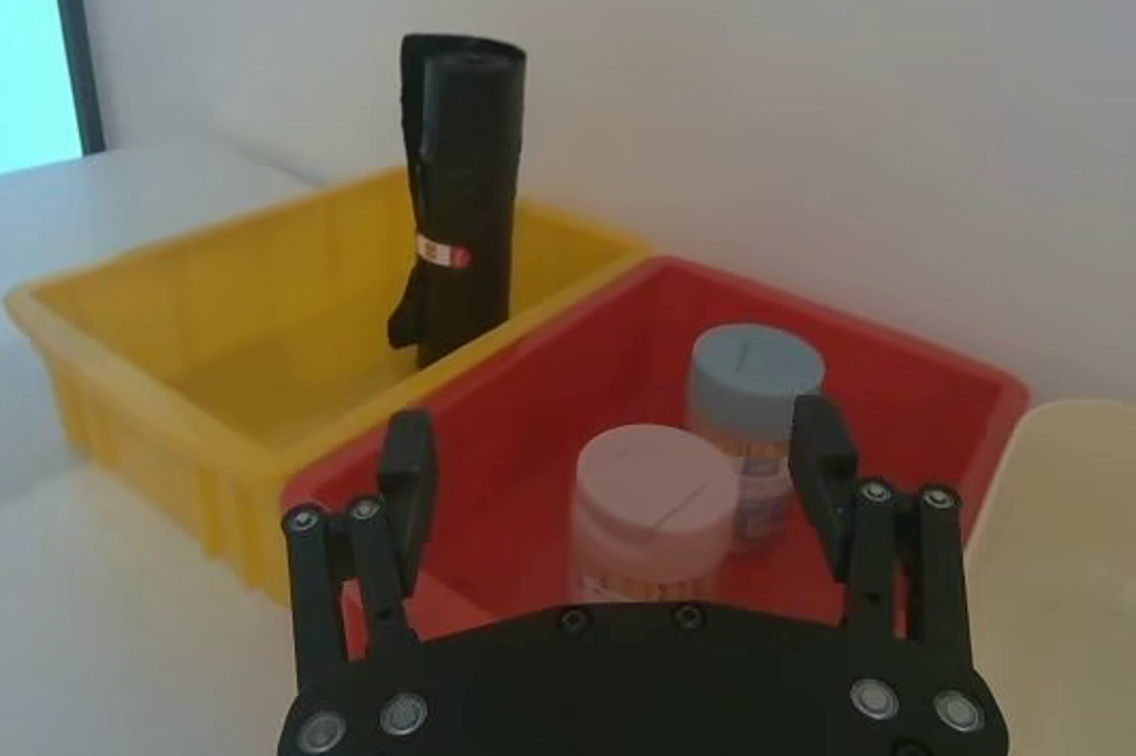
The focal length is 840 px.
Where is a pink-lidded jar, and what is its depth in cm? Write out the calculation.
Location: (654, 498)
Opposite edges: (573, 513), (733, 513)
Span in the image = 733 - 573 = 160 px
Physical span ≈ 4.6 cm
Distance = focal length * physical span / span in the image = 840 * 4.6 / 160 = 24.1 cm
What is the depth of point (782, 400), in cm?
29.6
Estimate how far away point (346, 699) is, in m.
0.105
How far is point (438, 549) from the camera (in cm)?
32.2
